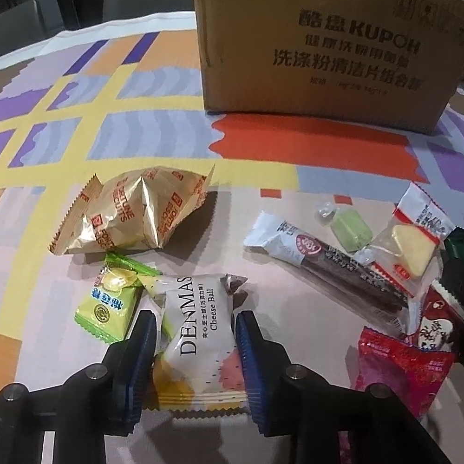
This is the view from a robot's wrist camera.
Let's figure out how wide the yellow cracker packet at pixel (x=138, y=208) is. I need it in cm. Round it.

It measures about 4 cm.

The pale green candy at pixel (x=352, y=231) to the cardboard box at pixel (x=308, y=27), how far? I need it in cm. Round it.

It comes to 14 cm.

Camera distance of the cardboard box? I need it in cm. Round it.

The camera is 14 cm from the cardboard box.

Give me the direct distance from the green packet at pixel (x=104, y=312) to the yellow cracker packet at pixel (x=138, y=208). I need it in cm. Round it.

It comes to 6 cm.

